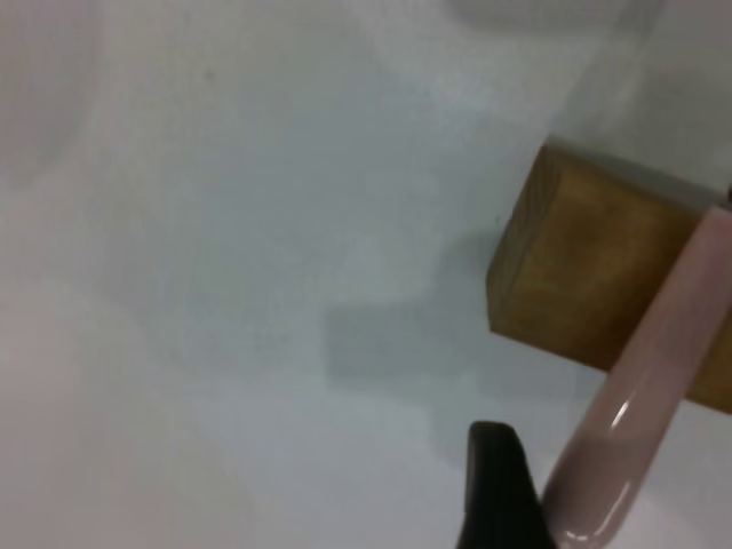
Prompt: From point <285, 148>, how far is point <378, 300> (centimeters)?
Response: Estimated: 4.3 centimeters.

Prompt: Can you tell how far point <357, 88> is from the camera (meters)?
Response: It's roughly 0.155 meters from the lens.

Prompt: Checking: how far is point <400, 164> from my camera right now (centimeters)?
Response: About 15.9 centimeters.

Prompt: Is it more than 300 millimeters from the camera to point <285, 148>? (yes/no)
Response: No.

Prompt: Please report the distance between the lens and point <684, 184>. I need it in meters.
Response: 0.152 meters.

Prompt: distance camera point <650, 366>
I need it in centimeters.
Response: It's roughly 11.9 centimeters from the lens.

